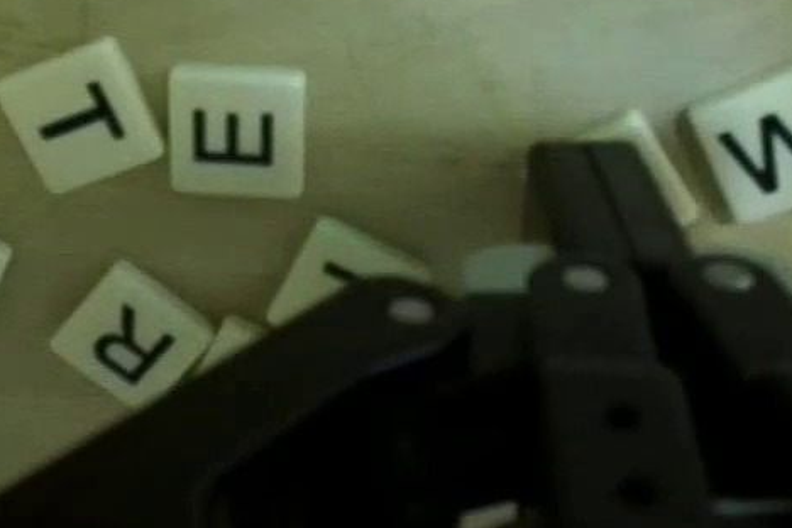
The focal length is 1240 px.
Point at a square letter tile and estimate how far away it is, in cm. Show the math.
Position in the image: (77, 107)
Opposite edges: (22, 143), (141, 93)
Apparent span = √((141 - 22)² + (143 - 93)²) = 129 px
Actual span ≈ 1.9 cm
Distance = focal length × actual span / apparent span = 1240 × 1.9 / 129 = 18.3 cm
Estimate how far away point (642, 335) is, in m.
0.115
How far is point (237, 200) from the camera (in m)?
0.181
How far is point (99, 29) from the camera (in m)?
0.172
